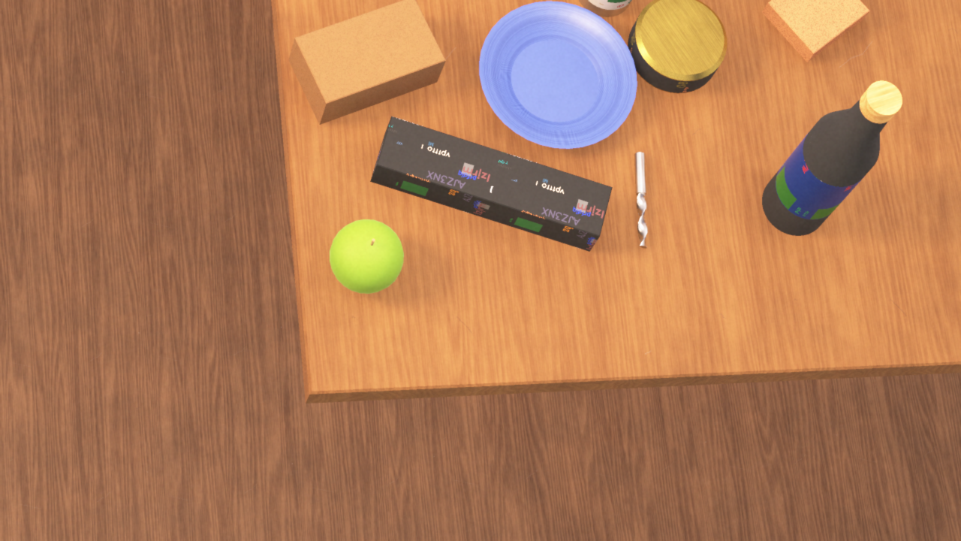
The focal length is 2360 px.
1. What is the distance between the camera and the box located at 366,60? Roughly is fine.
2.0 meters.
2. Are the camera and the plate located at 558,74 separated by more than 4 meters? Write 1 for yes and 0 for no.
0
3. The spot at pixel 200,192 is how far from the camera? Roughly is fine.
3.0 meters.
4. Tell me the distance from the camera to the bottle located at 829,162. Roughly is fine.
2.0 meters.
